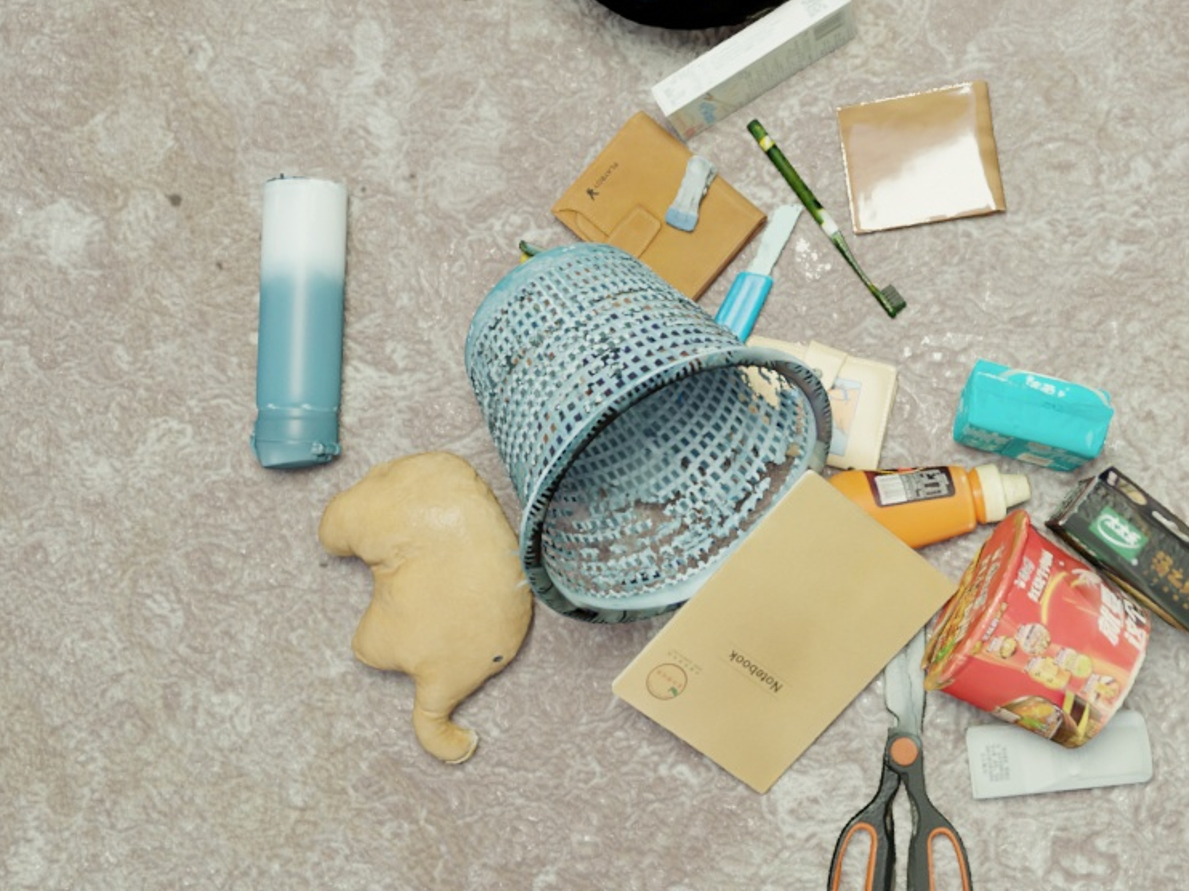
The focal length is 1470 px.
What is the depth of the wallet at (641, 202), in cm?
110.9
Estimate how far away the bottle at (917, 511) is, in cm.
104.1
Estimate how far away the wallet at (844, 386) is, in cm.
107.9
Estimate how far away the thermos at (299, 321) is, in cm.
111.6
